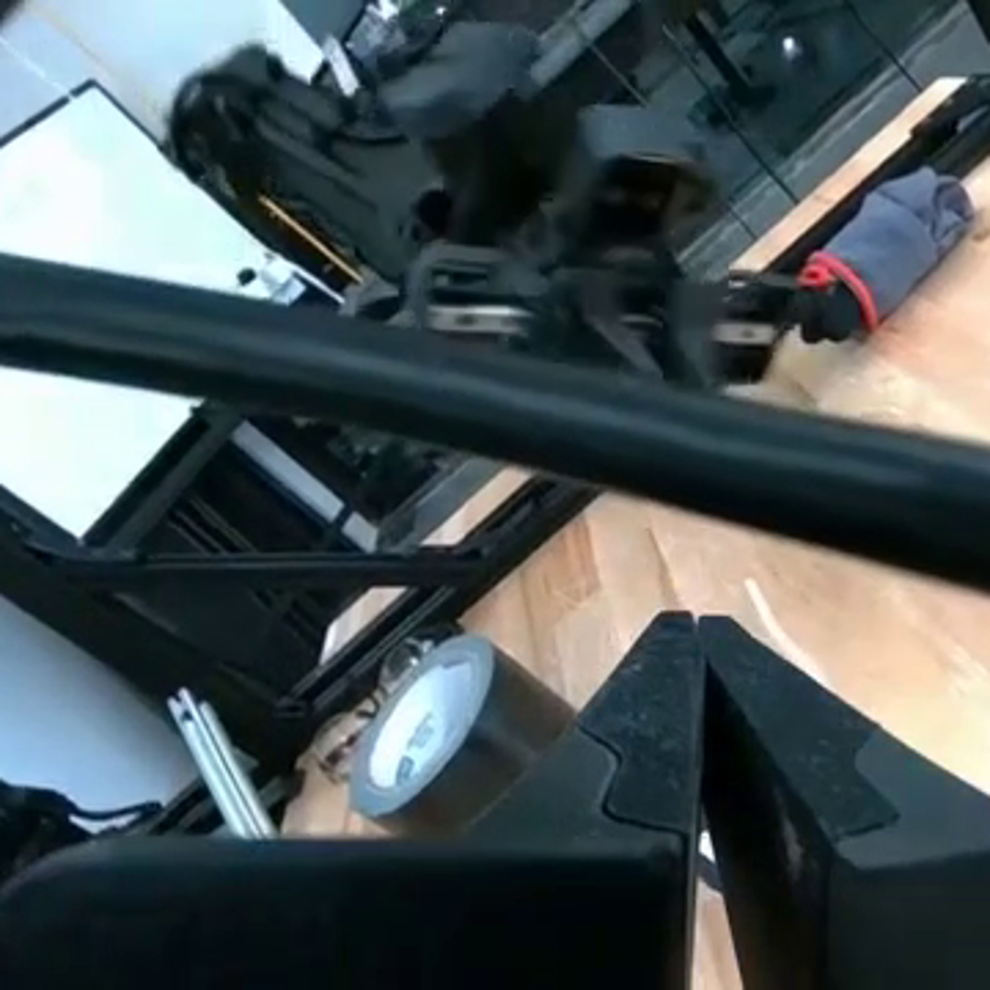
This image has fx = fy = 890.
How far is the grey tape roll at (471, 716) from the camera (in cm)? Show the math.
Actual span ≈ 10.0 cm
Edges: (369, 818), (520, 667)
Span in the image = √((520 − 369)² + (818 − 667)²) = 214 px
Distance from the camera = focal length × actual span ÷ span in the image = 890 × 10.0 ÷ 214 = 41.6 cm
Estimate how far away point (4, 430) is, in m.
2.34
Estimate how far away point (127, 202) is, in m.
2.70
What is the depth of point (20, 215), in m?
2.48
